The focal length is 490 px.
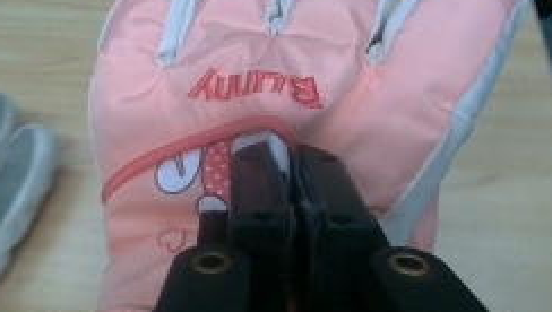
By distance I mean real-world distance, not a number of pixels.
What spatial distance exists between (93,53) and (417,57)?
0.802 feet

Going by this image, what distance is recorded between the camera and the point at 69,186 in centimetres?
25.5

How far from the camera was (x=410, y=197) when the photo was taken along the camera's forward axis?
121 millimetres

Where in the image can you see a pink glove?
[297, 53]

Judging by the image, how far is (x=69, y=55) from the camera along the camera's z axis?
30.8 cm

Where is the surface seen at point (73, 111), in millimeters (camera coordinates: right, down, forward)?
(-120, -26, 282)

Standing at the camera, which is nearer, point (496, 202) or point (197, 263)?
point (197, 263)

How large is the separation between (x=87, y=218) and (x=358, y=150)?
0.17 metres

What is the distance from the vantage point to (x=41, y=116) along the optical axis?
0.28 meters

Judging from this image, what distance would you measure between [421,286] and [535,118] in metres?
0.26

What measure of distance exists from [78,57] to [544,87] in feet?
0.94

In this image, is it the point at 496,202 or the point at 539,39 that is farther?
the point at 539,39

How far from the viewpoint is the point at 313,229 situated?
0.260ft

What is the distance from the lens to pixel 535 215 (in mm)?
256

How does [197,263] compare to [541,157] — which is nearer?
[197,263]

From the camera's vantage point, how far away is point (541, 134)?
0.28 meters

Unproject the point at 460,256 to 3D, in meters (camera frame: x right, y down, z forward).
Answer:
(0.087, 0.048, 0.243)

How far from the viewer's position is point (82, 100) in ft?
0.94
